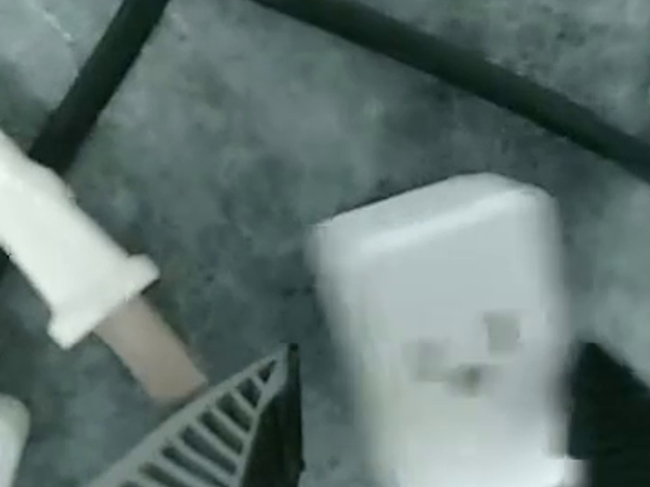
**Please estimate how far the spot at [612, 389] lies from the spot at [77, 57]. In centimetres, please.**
8.7 cm

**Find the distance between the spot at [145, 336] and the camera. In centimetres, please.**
11.5 cm

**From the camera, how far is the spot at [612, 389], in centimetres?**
10.9 cm

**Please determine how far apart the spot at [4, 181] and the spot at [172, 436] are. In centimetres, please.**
3.9 cm

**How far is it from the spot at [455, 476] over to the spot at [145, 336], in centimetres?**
4.8 cm

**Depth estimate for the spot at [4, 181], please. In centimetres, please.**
10.9 cm

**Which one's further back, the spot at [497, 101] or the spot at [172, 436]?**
the spot at [497, 101]

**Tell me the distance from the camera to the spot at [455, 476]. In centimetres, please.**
11.8 cm

